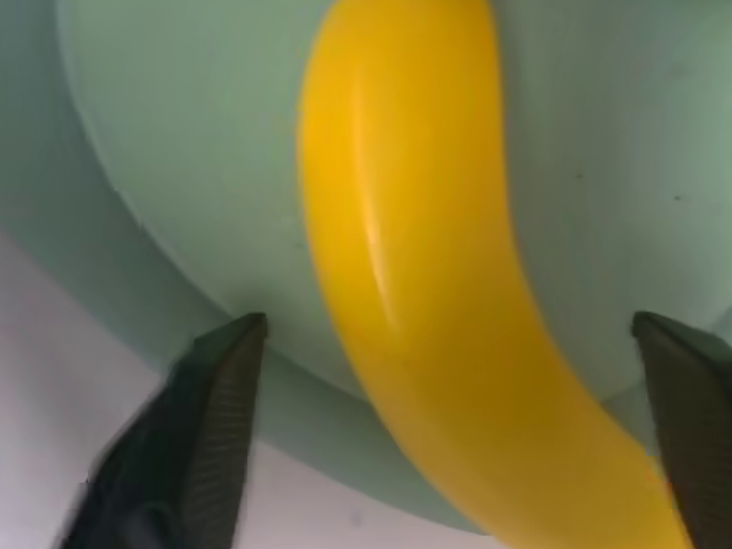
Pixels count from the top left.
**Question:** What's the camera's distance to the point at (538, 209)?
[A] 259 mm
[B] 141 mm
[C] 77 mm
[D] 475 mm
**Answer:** B

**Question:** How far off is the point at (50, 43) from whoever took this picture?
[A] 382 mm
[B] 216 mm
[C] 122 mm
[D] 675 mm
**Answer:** C

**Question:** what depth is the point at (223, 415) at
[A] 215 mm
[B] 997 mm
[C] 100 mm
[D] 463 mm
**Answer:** C

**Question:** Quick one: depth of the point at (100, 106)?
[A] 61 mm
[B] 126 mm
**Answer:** B

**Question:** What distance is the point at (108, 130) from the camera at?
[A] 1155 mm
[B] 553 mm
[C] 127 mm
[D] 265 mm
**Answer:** C

